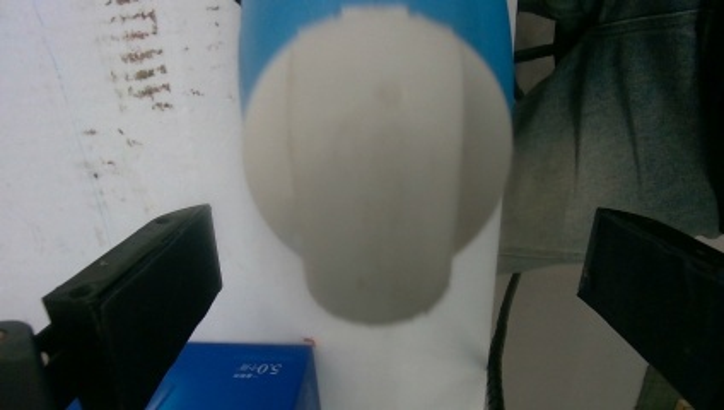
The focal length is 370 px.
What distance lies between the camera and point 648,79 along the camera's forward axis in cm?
31.8

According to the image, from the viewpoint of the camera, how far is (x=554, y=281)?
94.4cm

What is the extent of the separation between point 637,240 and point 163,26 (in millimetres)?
271

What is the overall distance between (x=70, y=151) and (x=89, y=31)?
0.085 m

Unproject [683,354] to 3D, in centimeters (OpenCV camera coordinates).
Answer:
(7.1, 3.3, 8.1)

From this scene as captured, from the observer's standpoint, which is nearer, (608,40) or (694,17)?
(694,17)

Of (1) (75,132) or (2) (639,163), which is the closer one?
(1) (75,132)

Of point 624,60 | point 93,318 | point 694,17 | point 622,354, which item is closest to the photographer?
point 93,318

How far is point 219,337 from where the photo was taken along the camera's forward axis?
310 mm

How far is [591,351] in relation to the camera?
1.008 meters

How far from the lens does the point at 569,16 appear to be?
35.8 centimetres

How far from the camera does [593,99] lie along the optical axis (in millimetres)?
347

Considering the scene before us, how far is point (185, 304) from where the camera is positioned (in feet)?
0.316

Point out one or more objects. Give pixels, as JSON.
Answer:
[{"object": "white cap", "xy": [376, 161]}]

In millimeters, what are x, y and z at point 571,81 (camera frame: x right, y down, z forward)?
(207, -123, 365)

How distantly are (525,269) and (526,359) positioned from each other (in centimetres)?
75.7

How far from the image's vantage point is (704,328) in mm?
76

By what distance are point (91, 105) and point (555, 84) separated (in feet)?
1.336
